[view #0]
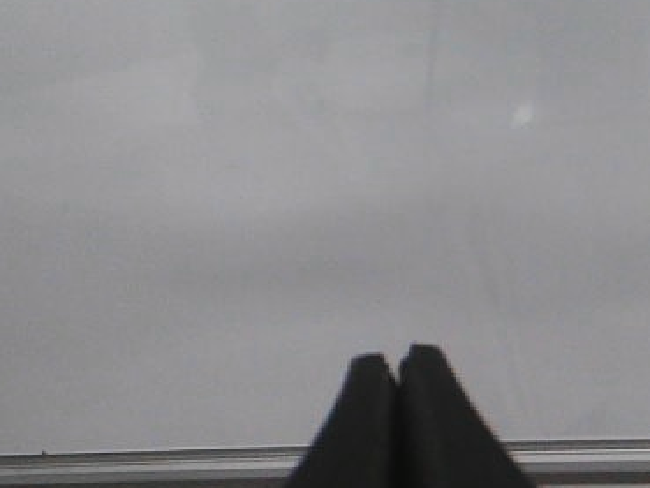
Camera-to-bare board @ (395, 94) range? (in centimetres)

23.9

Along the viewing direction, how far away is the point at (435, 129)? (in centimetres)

24.5

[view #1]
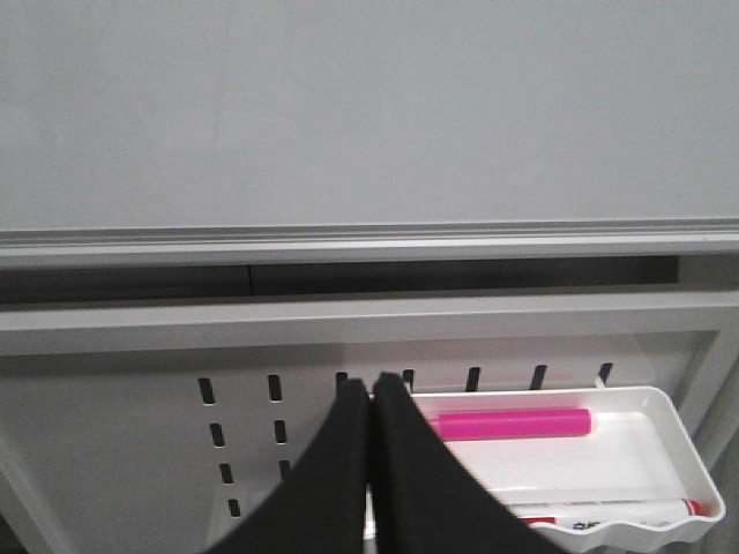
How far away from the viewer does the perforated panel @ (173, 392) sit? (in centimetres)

34.2

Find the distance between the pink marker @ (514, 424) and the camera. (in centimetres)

34.5

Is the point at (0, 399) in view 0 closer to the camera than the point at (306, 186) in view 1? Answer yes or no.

no

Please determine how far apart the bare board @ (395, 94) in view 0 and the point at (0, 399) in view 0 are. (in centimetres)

23.0

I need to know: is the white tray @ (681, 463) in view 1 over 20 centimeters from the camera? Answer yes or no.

yes

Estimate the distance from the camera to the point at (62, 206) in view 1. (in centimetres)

25.4

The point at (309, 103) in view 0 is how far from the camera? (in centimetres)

24.4

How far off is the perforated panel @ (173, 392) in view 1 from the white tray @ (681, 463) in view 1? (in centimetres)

29.9

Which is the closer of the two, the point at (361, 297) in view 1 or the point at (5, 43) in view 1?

point at (5, 43) in view 1

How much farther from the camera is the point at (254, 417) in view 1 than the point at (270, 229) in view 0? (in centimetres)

8.2

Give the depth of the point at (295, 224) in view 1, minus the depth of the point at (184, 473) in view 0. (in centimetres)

-12.6

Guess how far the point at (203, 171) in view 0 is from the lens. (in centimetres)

26.6

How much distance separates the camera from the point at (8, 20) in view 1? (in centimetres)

20.8

